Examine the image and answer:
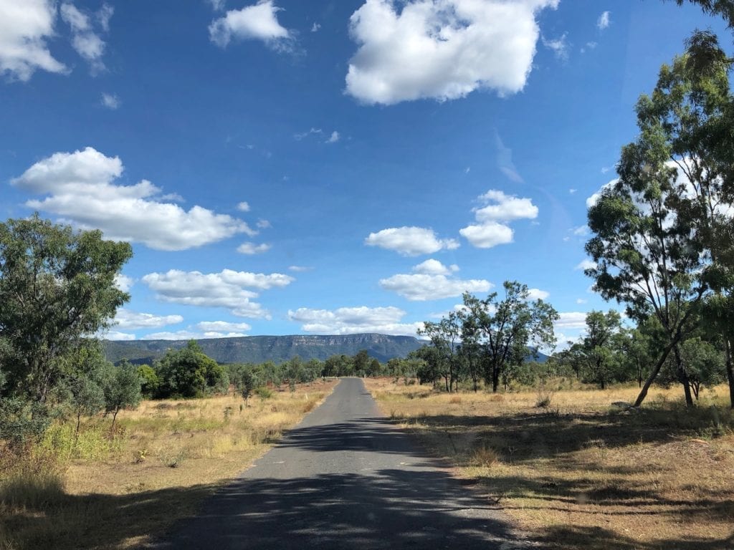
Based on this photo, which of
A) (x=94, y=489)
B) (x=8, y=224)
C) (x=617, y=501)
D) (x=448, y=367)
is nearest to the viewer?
(x=617, y=501)

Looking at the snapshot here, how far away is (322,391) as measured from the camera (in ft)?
211

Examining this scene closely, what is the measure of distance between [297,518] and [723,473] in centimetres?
795

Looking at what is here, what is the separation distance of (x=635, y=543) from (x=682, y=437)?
9.10 metres

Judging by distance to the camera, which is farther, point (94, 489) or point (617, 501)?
point (94, 489)

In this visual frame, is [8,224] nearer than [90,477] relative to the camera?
No

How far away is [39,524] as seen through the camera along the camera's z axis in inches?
267

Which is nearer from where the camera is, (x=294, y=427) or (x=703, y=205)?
(x=703, y=205)

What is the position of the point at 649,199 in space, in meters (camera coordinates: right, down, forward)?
(12.38, -3.31, 20.25)

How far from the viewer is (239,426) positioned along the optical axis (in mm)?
22797

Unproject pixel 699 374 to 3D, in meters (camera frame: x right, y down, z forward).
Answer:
(21.55, 6.43, 29.94)

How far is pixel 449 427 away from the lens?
19.6m

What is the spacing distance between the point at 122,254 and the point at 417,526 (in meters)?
15.8

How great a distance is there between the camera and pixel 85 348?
17094 millimetres

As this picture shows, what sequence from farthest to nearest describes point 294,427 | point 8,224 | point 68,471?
point 294,427
point 8,224
point 68,471

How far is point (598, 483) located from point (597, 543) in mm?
3903

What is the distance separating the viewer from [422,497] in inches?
320

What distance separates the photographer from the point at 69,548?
233 inches

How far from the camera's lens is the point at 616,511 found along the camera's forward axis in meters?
6.99

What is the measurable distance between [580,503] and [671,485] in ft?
7.00

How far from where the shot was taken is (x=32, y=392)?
1514cm

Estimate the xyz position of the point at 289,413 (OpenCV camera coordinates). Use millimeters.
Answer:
(-4909, 8837, 29469)

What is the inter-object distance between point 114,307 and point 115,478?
8679 mm
